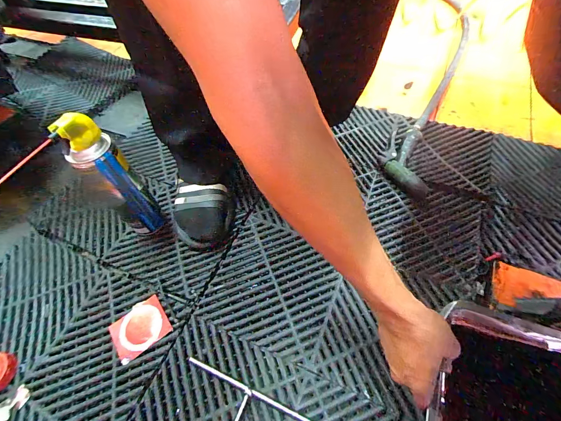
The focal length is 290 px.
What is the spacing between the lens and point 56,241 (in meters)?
0.57

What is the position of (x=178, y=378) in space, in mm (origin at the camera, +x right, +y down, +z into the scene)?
(-150, 248, 427)

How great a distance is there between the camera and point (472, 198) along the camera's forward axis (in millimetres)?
558

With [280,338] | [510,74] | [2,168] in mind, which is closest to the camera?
[280,338]

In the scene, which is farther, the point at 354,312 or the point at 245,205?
the point at 245,205

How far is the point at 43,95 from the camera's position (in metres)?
0.90

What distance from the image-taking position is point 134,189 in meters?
0.48

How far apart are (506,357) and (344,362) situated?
21.2 centimetres

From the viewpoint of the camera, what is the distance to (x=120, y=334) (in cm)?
46.2

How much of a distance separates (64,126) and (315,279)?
0.42 metres

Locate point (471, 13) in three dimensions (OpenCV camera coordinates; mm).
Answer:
(625, -642, 941)

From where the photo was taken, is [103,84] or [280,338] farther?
[103,84]

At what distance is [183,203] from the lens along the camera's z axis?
0.54 meters

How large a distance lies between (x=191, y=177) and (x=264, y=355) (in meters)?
0.33

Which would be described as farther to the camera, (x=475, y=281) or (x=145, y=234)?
(x=145, y=234)

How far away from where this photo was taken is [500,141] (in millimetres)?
622

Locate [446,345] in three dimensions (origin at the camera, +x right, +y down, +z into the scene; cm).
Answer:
(17.9, 14.5, 30.9)

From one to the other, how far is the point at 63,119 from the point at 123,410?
15.86 inches

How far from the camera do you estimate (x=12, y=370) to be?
0.45m

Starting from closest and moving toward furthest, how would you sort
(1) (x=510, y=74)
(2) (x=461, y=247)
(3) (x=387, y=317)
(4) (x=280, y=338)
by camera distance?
(3) (x=387, y=317), (4) (x=280, y=338), (2) (x=461, y=247), (1) (x=510, y=74)

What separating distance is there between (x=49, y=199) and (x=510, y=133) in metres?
1.02

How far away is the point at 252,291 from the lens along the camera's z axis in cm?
49.1

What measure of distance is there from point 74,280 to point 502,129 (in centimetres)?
93.0
